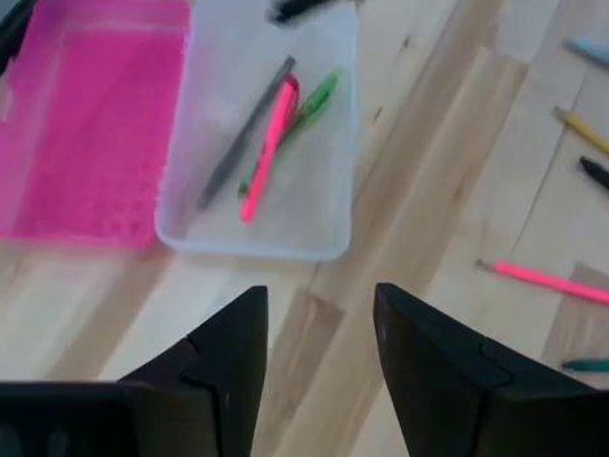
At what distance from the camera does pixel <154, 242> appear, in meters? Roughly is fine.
0.32 meters.

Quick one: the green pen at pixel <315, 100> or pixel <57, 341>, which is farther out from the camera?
The green pen at pixel <315, 100>.

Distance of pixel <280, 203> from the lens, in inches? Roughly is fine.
13 inches.

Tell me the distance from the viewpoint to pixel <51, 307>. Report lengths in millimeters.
300 millimeters.

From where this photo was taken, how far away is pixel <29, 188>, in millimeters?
320 millimeters.

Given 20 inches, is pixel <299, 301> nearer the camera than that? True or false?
True.

